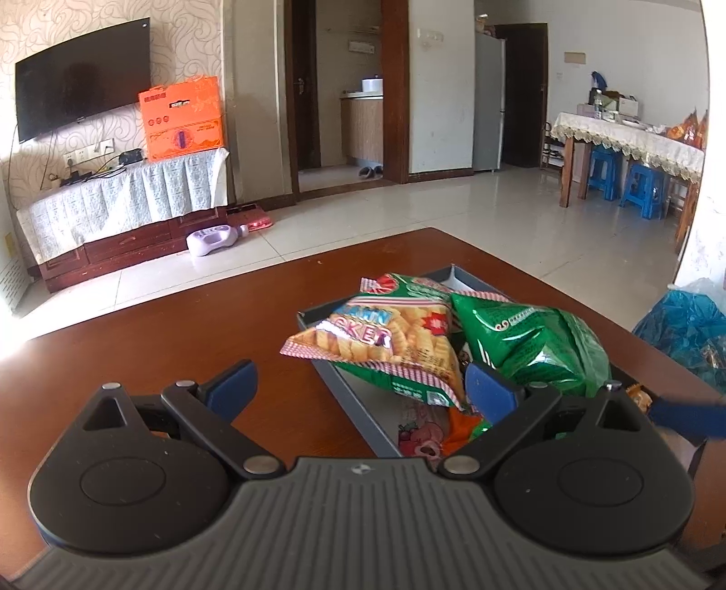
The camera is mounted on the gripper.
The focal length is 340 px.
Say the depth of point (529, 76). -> Depth: 3405 millimeters.
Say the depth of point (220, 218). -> Depth: 1815 millimeters.
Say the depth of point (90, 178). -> Depth: 1441 millimeters.
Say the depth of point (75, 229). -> Depth: 1349 millimeters.
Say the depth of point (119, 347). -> Depth: 320 millimeters.
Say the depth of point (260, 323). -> Depth: 368 millimeters.
